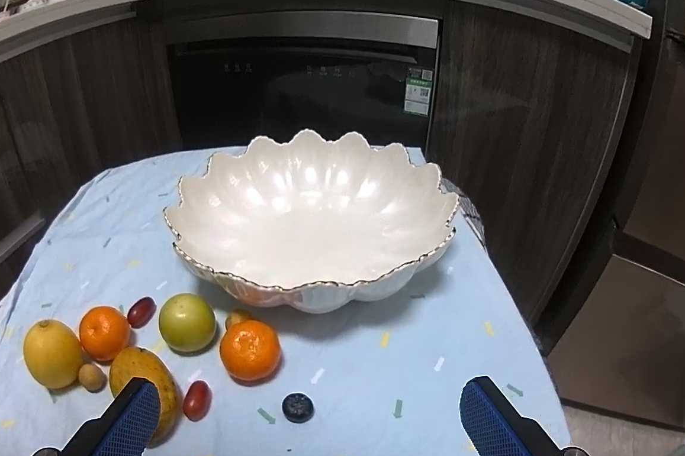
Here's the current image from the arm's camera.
Listing the green round fruit at [187, 320] and the blueberry by position from left to right, someone accidentally reversed the order. Which ended up first, the blueberry or the green round fruit at [187, 320]?
the blueberry

If the image is revealed gradually from the bottom up, which of the blueberry or the green round fruit at [187, 320] appears first?
the blueberry

Reading the picture as a north-up map, is the green round fruit at [187, 320] further south than the blueberry?
no

Suppose this picture is shown in an ordinary, unmirrored preview. Does the blueberry appear on the right or left side of the green round fruit at [187, 320]?
right

